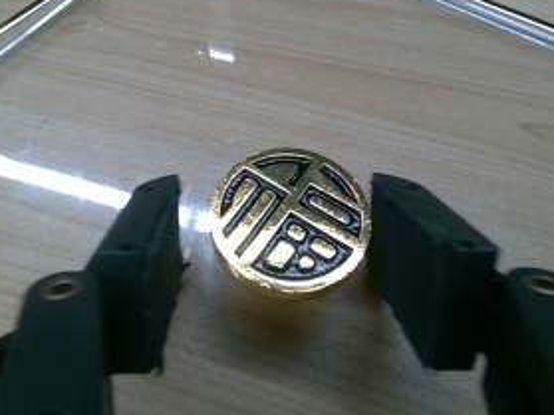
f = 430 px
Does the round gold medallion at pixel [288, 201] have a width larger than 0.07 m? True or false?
false

